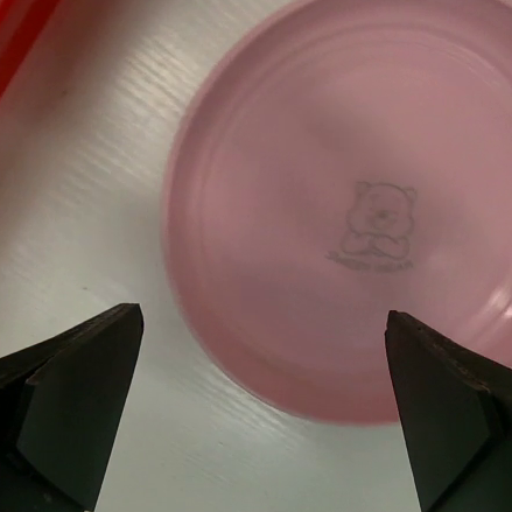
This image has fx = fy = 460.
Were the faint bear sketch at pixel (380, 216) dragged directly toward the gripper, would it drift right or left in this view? left
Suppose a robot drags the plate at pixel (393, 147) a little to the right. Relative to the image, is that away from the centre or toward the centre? away from the centre
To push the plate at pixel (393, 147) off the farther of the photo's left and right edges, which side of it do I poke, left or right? right
